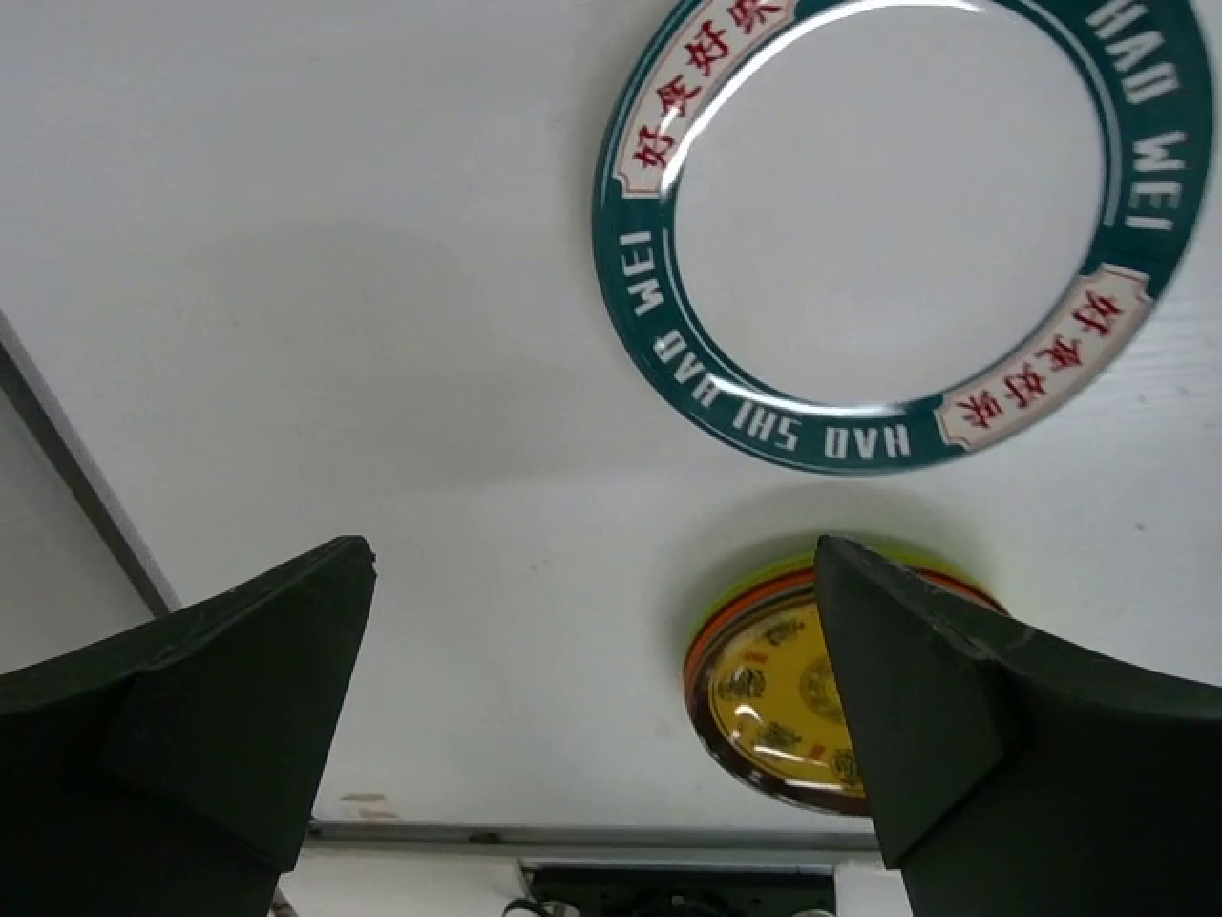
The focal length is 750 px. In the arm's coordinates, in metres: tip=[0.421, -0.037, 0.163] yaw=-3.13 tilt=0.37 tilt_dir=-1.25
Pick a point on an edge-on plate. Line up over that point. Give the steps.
Edge-on plate: at (1138, 58)
Where the gripper would land: (645, 322)
Gap right in the picture ≈ 0.139 m
Gap up in the picture ≈ 0.081 m
Picture right, in the arm's axes = (cos(yaw), sin(yaw)) = (cos(-3.13), sin(-3.13)) = (-1.000, -0.012)
Picture up, in the arm's axes = (-sin(yaw), cos(yaw)) = (0.012, -1.000)
Move = gap right × picture right + gap up × picture up = 0.139 × (-1.000, -0.012) + 0.081 × (0.012, -1.000) = (-0.138, -0.083) m
Goal = tip + move = (0.421, -0.037) + (-0.138, -0.083) = (0.283, -0.120) m
Distance to move = √((-0.138)² + (-0.083)²) = 0.161 m
Lined up already (within 0.02 m)? 0.161 ≥ 0.02, so no
